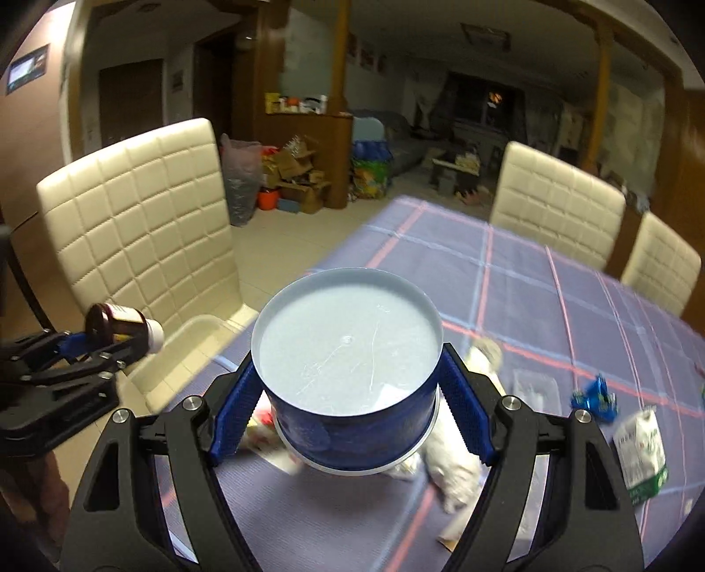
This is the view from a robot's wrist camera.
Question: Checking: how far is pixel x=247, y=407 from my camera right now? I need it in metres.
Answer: The camera sees pixel x=247, y=407 at a depth of 0.083 m.

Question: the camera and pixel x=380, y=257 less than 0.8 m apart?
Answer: yep

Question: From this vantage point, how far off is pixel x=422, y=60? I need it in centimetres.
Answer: From the viewpoint of this photo, pixel x=422, y=60 is 407.6 cm away.

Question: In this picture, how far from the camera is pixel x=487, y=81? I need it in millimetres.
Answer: The range from the camera to pixel x=487, y=81 is 3812 mm.

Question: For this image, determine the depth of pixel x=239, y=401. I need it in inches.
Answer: Along the camera's viewing axis, pixel x=239, y=401 is 3.0 in out.

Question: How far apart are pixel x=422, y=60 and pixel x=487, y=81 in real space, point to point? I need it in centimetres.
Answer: A straight line from pixel x=422, y=60 to pixel x=487, y=81 would be 139.3 cm long.

